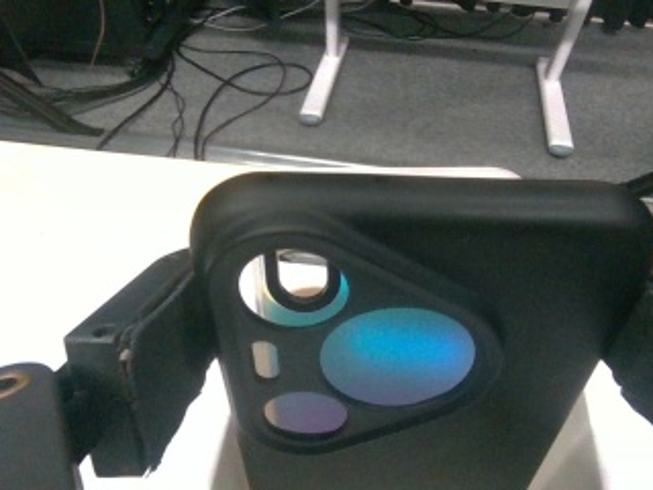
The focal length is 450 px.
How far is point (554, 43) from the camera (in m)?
1.684
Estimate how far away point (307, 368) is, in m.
0.086
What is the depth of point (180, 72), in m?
1.490
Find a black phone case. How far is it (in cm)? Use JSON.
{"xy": [417, 337], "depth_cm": 8.2}
